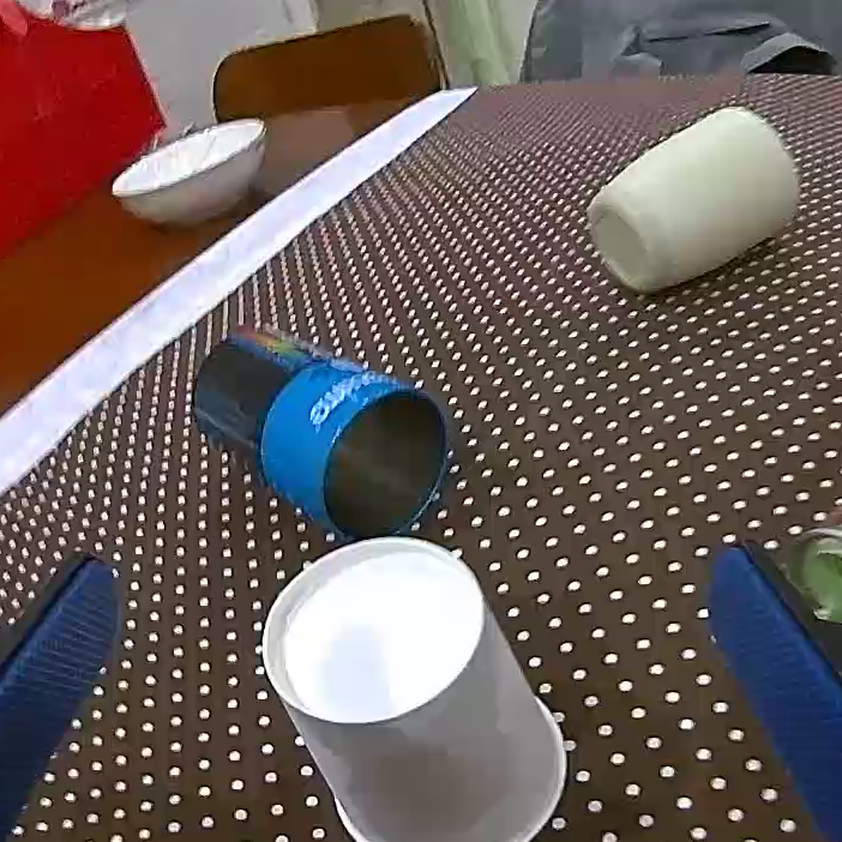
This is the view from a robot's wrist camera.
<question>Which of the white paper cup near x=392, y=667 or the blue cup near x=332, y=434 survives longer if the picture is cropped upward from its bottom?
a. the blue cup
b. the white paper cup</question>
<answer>a.</answer>
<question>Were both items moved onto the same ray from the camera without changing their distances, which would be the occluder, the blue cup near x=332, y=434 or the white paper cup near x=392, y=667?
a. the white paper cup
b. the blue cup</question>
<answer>a.</answer>
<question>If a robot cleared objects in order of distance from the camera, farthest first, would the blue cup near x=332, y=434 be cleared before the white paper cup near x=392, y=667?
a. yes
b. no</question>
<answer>a.</answer>
